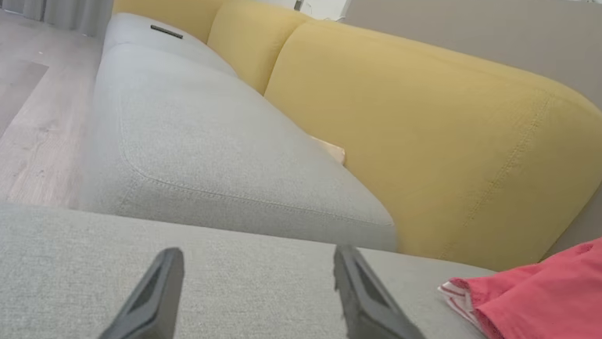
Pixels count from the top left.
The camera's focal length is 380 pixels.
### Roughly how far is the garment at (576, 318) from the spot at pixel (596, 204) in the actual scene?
Roughly 0.593 metres.

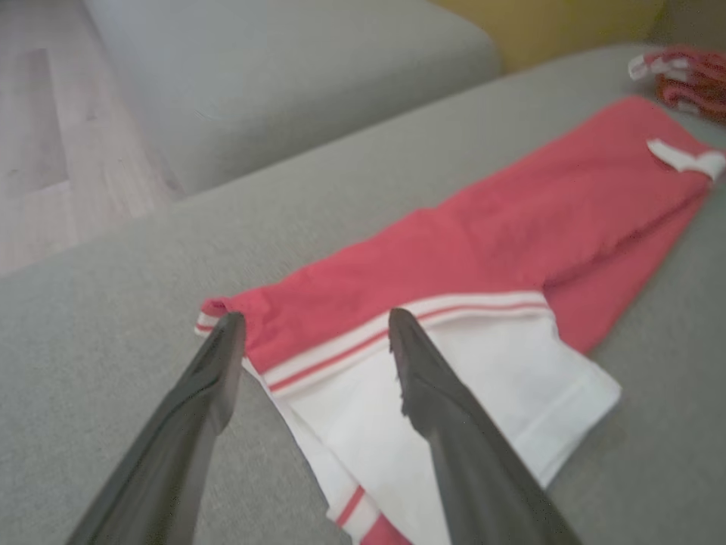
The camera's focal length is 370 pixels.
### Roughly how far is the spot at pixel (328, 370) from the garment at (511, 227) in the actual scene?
Roughly 0.151 metres.

